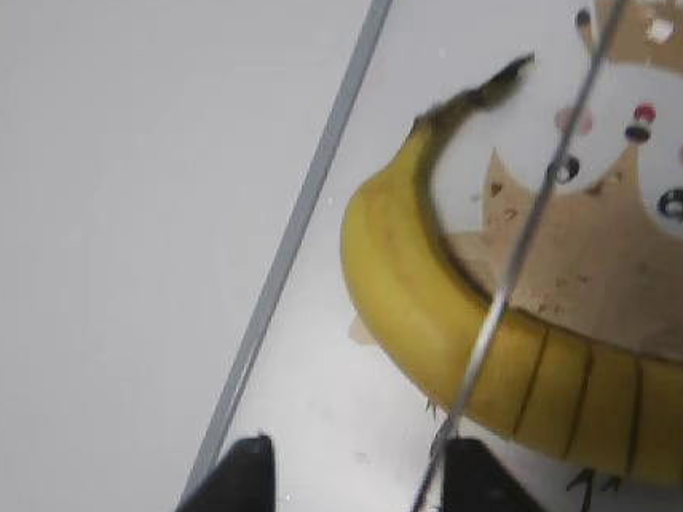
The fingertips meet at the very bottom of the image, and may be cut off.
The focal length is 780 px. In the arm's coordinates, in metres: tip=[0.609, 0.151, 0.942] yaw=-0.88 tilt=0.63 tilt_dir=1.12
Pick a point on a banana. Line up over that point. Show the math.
Banana: pixel (594, 404)
Spot straight below the gripper: (481, 476)
Offset right in the picture ≈ 0.038 m
Offset up in the picture ≈ 0.023 m
Picture right, in the arm's axes = (cos(yaw), sin(yaw)) = (cos(-0.88), sin(-0.88)) = (0.637, -0.771)
Picture up, in the arm's axes = (-sin(yaw), cos(yaw)) = (0.771, 0.637)
Move = offset right × picture right + offset up × picture up = 0.038 × (0.637, -0.771) + 0.023 × (0.771, 0.637) = (0.042, -0.015) m
New position = tip + move = (0.609, 0.151) + (0.042, -0.015) = (0.651, 0.136) m
Length of the move = √(0.042² + (-0.015)²) = 0.045 m
Lined up before moving (within 0.02 m)? 0.045 ≥ 0.02, so no
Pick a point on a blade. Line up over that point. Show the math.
Blade: pixel (498, 308)
Spot straight below the gripper: (481, 476)
Offset right in the picture ≈ 0.011 m
Offset up in the picture ≈ 0.054 m
Picture right, in the arm's axes = (cos(yaw), sin(yaw)) = (cos(-0.88), sin(-0.88)) = (0.637, -0.771)
Picture up, in the arm's axes = (-sin(yaw), cos(yaw)) = (0.771, 0.637)
Move = offset right × picture right + offset up × picture up = 0.011 × (0.637, -0.771) + 0.054 × (0.771, 0.637) = (0.049, 0.026) m
New position = tip + move = (0.609, 0.151) + (0.049, 0.026) = (0.658, 0.177) m
Length of the move = √(0.049² + 0.026²) = 0.055 m
Lined up before moving (within 0.02 m)? 0.055 ≥ 0.02, so no
